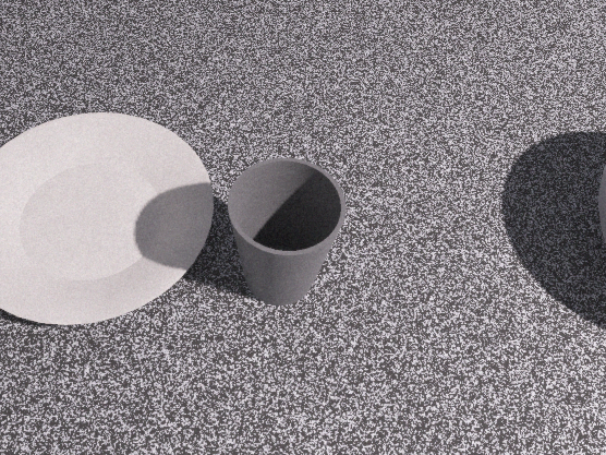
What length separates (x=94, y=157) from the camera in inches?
19.41

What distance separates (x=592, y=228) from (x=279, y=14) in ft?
1.178

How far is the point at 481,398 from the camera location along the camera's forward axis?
16.48 inches

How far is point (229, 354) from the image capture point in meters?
0.419

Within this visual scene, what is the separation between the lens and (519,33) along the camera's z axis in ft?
2.062

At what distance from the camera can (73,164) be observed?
489mm

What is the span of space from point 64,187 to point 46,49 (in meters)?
0.174

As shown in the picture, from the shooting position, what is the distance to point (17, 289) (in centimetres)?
41.5

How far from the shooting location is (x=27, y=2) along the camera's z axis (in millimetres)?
598

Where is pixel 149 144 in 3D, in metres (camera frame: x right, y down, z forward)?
(-0.129, -0.070, 0.495)

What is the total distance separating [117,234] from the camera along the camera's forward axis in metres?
0.458

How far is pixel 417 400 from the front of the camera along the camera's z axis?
1.357ft

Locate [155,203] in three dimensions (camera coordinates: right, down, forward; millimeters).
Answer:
(-120, -19, 476)

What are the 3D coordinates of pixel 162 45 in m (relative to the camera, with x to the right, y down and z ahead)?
(-0.138, -0.180, 0.580)

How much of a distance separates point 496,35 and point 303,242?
0.334 metres
